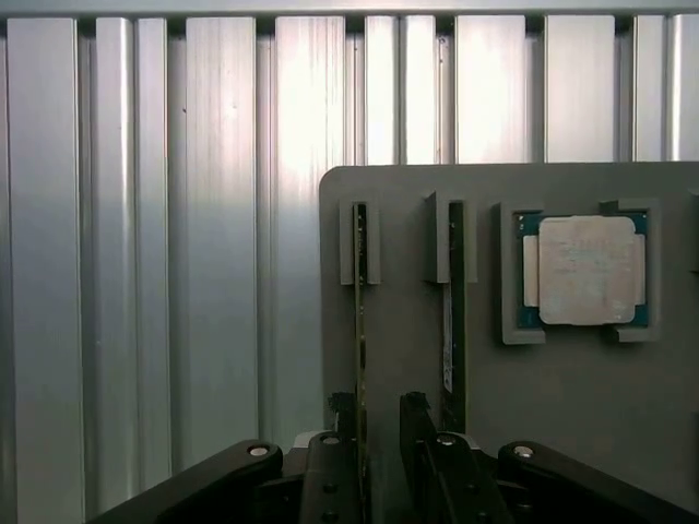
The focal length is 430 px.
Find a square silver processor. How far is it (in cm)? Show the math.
Location: (591, 268)
Opposite edges: (590, 216), (590, 324)
Apparent span = 324 − 216 = 108 px
True span ≈ 4.3 cm
Distance from the camera = focal length × true span / apparent span = 430 × 4.3 / 108 = 17.1 cm
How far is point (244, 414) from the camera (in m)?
0.19
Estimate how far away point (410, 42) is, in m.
0.19
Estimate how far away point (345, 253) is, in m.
0.16
